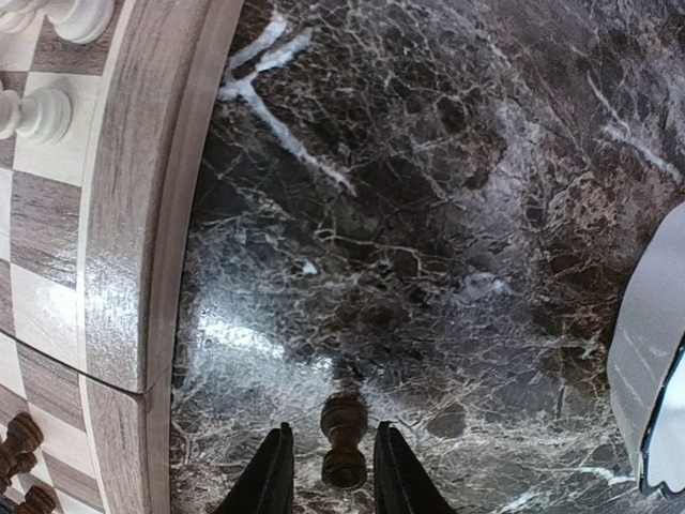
Input: Point (470, 220): more than 7 cm from the lens or not? Return JSON.
Output: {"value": true}
Input: Point (488, 295): more than 20 cm from the lens or not? Return JSON.
Output: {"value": false}
Input: Point (169, 364): more than 6.2 cm from the lens or not? Return JSON.
Output: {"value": true}
Input: Point (455, 418): more than 30 cm from the lens or not? Return JSON.
Output: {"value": false}
Input: Point (438, 202): more than 20 cm from the lens or not? Return JSON.
Output: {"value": false}
